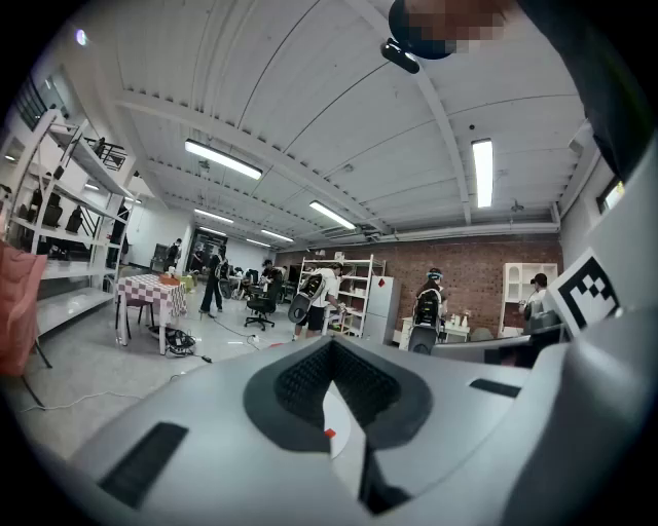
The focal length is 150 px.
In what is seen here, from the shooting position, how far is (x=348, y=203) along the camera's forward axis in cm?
282.8

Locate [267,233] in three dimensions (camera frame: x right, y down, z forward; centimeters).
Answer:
(-208.2, -93.5, 495.9)

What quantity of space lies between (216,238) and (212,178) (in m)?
2.994

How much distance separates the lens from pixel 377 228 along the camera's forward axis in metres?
3.578

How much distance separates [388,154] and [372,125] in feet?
1.535

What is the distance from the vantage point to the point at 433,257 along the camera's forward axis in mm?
3012

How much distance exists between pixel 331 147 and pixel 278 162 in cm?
77.1

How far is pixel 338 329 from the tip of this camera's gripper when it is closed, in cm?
265.0

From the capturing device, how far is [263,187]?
292.2 cm

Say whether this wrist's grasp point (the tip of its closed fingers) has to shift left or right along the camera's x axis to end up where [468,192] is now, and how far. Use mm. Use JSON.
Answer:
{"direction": "right", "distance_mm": 2065}

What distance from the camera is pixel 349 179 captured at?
7.723 feet

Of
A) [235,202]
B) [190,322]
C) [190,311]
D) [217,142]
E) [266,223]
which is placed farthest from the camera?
[266,223]

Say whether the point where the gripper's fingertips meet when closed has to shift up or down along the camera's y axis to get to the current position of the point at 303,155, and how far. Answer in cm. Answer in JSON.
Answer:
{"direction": "up", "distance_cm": 157.9}

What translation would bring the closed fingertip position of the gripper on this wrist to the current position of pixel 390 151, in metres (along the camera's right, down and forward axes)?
(0.749, -1.434, 1.518)

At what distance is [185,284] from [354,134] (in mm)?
3861

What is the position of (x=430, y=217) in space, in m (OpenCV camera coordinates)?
(2.136, -0.940, 2.888)

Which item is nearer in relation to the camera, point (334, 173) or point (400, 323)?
point (334, 173)

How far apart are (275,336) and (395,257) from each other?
10.483 ft

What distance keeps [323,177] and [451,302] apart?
11.027ft

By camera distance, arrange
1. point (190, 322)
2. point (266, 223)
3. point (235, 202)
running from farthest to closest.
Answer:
point (266, 223), point (235, 202), point (190, 322)

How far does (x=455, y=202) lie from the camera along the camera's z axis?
7.183ft

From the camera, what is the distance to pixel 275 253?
20.039ft

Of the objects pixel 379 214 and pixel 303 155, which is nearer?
pixel 303 155

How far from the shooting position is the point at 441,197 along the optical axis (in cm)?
220.3

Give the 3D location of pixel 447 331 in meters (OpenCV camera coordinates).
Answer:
(2.016, 1.199, 2.135)

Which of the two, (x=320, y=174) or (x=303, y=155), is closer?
(x=303, y=155)

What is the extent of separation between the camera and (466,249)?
2.545 metres
